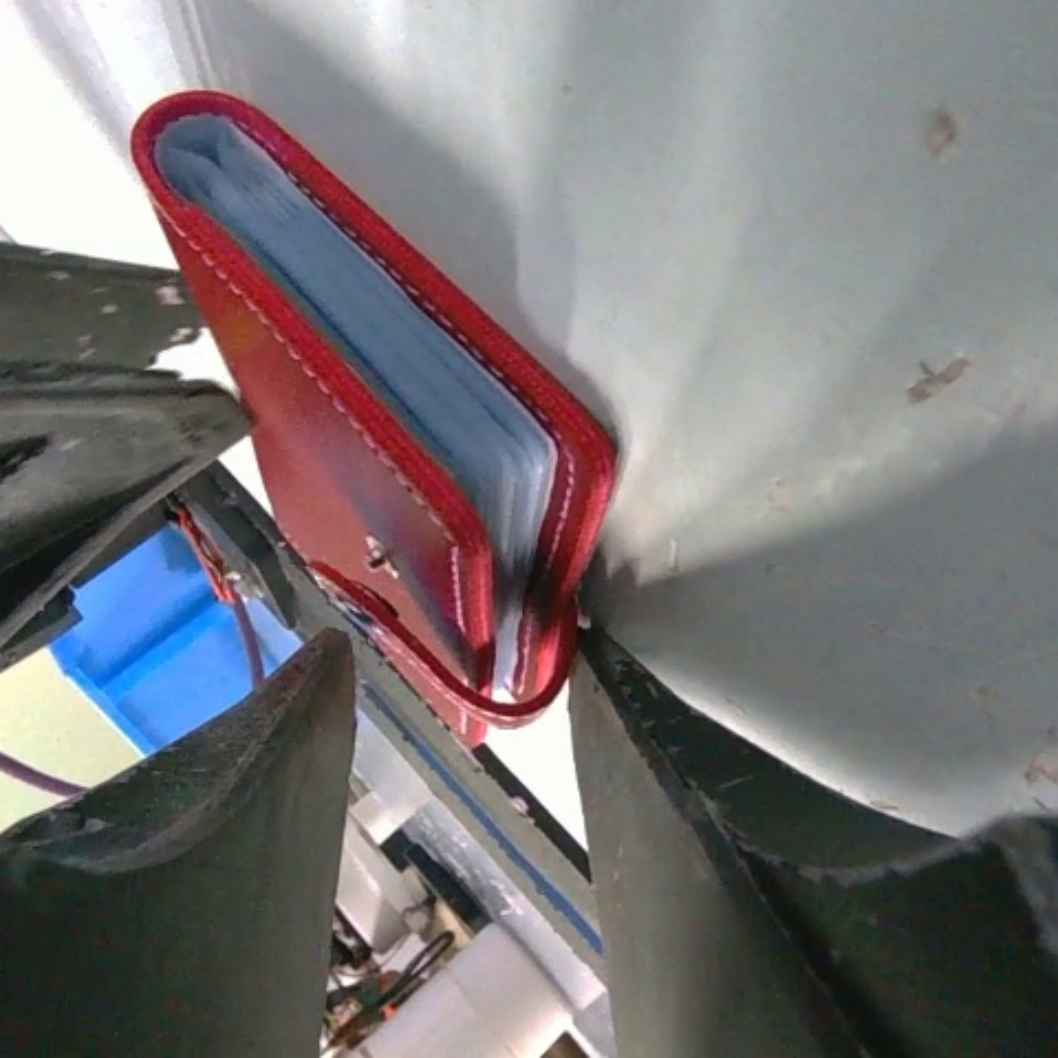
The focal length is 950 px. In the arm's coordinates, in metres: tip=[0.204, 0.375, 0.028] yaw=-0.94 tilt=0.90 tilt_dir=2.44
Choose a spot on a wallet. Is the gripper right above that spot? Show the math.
Wallet: pixel (435, 452)
Where the gripper would land: (529, 591)
Error right in the image ≈ -0.003 m
Error up in the image ≈ 0.052 m
Image right, in the arm's axes = (cos(yaw), sin(yaw)) = (cos(-0.94), sin(-0.94)) = (0.590, -0.808)
Image up, in the arm's axes = (-sin(yaw), cos(yaw)) = (0.808, 0.590)
Move = error right × image right + error up × image up = -0.003 × (0.590, -0.808) + 0.052 × (0.808, 0.590) = (0.040, 0.033) m
New position = tip + move = (0.204, 0.375) + (0.040, 0.033) = (0.244, 0.408) m
Distance to move = √(0.040² + 0.033²) = 0.052 m
Lined up (within 0.02 m)? 0.052 ≥ 0.02, so no
